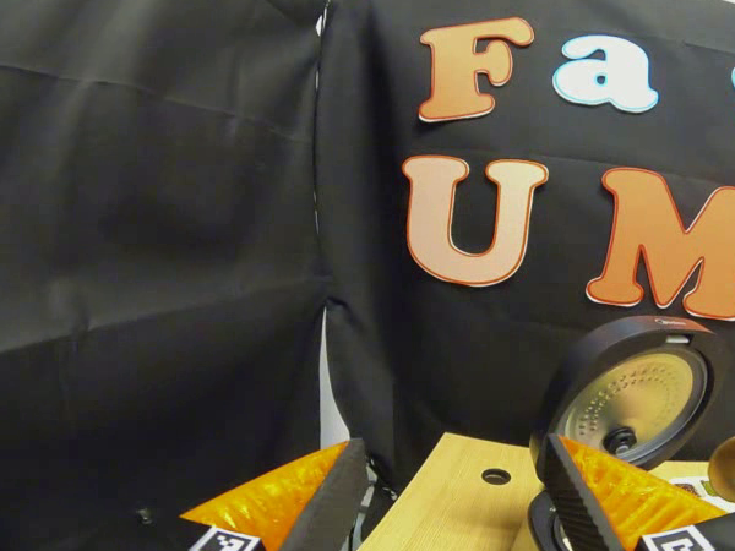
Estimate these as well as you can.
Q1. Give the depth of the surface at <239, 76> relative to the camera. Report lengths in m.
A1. 0.708 m

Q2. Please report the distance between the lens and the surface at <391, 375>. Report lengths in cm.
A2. 108.8 cm

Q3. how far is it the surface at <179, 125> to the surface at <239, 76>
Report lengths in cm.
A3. 21.3 cm

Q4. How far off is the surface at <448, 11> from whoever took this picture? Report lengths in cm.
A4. 78.5 cm

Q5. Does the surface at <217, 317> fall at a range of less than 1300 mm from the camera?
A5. Yes

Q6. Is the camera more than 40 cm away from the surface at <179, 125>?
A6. Yes

